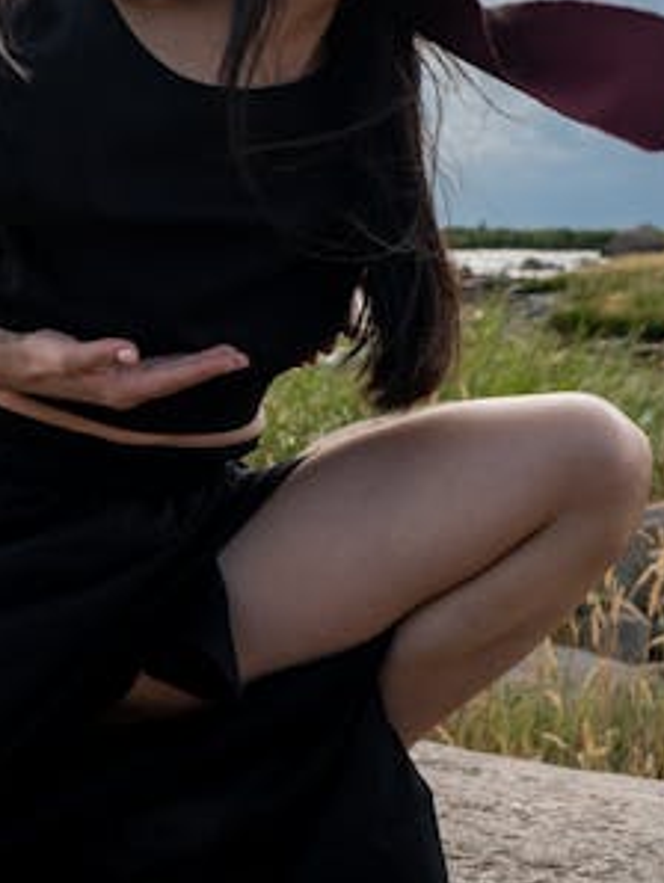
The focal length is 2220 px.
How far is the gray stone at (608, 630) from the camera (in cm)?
674.0
